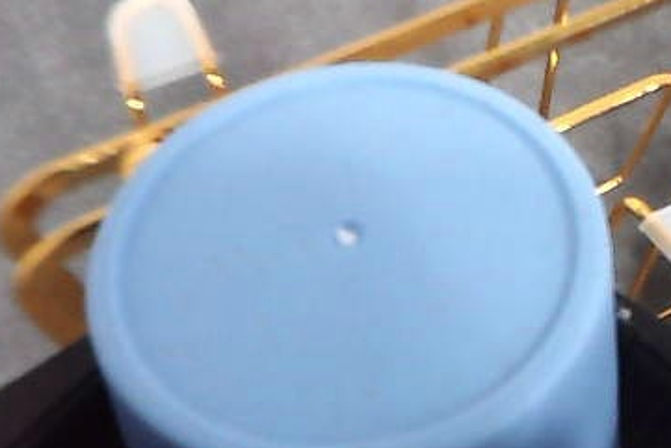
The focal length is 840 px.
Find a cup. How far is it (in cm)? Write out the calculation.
Location: (348, 259)
Opposite edges: (92, 335), (616, 326)
Size in the image = sqrt((616 - 92)^2 + (335 - 326)^2) = 524 px
Real size: about 5.4 cm
Distance from the camera = focal length * real size / size in the image = 840 * 5.4 / 524 = 8.7 cm
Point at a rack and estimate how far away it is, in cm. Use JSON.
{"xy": [387, 38], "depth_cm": 14.8}
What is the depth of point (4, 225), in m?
0.13
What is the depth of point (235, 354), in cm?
8.2
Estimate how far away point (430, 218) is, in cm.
9.0
